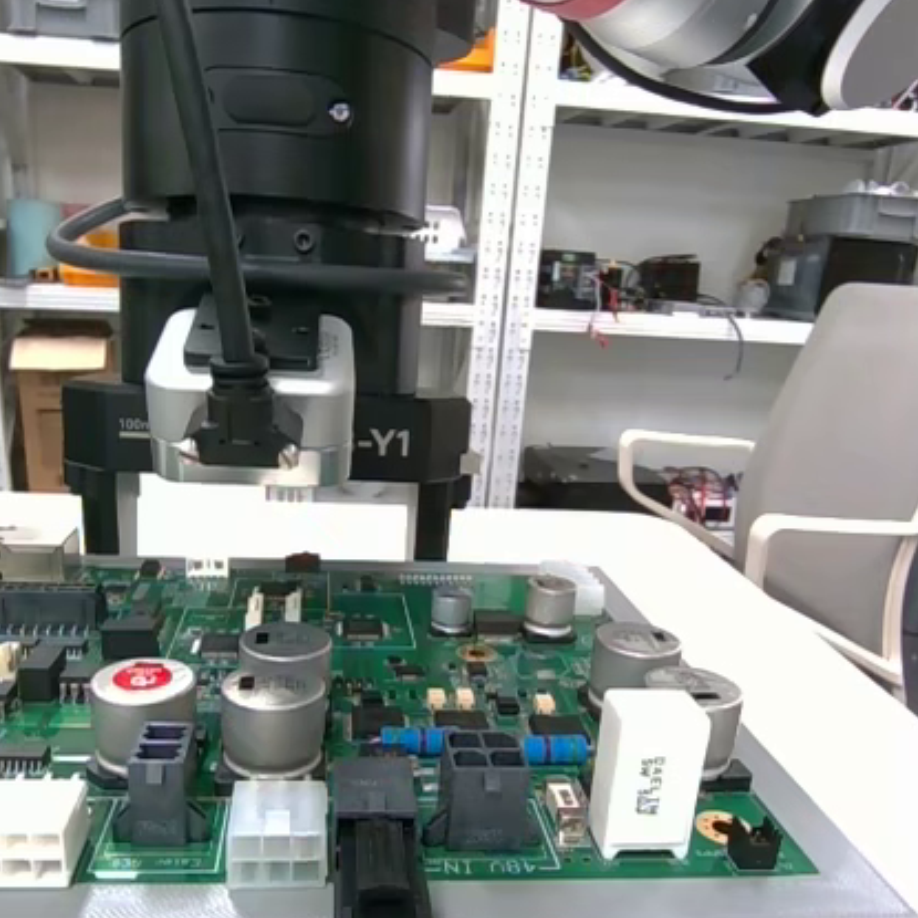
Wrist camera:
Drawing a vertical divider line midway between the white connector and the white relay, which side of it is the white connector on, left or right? Left.
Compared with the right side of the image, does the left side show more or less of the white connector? More.
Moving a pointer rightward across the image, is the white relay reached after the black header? Yes.
